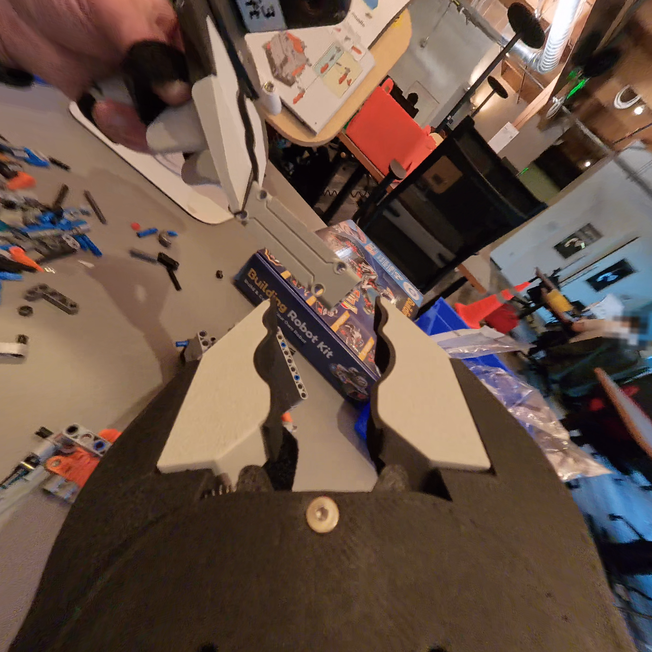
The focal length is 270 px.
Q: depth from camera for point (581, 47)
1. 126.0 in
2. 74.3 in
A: 1.
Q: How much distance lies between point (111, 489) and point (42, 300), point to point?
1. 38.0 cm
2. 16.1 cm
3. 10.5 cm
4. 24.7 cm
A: 4.
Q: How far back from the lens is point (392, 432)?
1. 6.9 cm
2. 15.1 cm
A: 1.
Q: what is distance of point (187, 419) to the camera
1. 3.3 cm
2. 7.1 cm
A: 2.
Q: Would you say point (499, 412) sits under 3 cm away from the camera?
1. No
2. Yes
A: 1.
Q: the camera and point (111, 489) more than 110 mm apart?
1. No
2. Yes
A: 1.
